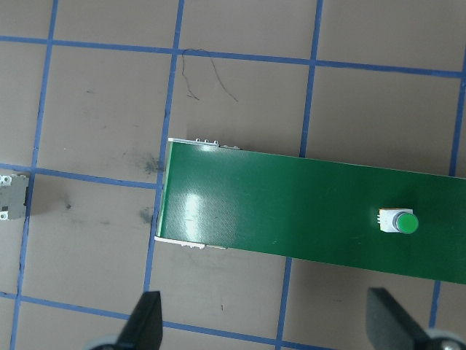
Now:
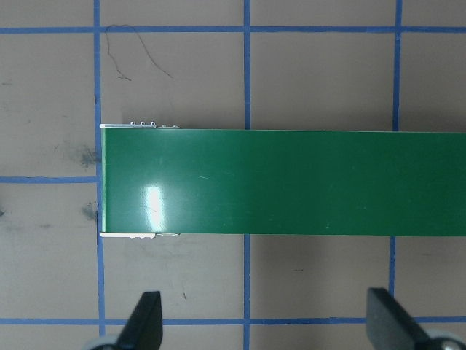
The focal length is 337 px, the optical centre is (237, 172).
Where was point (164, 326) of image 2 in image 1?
[198, 333]
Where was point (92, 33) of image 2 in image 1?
[170, 55]
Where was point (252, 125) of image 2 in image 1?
[307, 153]
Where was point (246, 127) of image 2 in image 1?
[301, 155]
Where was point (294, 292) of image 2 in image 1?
[329, 322]
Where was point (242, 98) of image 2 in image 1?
[300, 127]
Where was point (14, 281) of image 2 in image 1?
[71, 269]
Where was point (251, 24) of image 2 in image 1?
[318, 58]
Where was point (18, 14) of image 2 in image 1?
[108, 32]
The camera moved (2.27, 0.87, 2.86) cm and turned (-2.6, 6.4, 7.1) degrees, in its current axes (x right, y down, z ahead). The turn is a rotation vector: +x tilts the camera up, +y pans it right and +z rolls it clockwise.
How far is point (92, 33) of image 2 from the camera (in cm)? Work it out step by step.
In image 1: (170, 55)
Lens distortion: small
Corrected for the turn = (170, 55) rotated by (2.6, -6.4, -7.1) degrees = (113, 46)
Parallax in x = 113 - 92 = 21 px
Pixels from centre = 113 - 237 = -124 px
Depth = (focal length · move right - pixels from centre · move ahead) / parallax = (337 · 2.27 - (-124) · 2.86) / 21 = (764.99 - (-354.64)) / 21 = 1119.63 / 21 = 53.3 cm
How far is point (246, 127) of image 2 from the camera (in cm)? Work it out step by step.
In image 1: (301, 155)
Lens distortion: small
Corrected for the turn = (301, 155) rotated by (2.6, -6.4, -7.1) degrees = (259, 135)
Parallax in x = 259 - 246 = 13 px
Pixels from centre = 259 - 237 = 22 px
Depth = (focal length · move right - pixels from centre · move ahead) / parallax = (337 · 2.27 - 22 · 2.86) / 13 = (764.99 - 62.92) / 13 = 702.07 / 13 = 54.0 cm
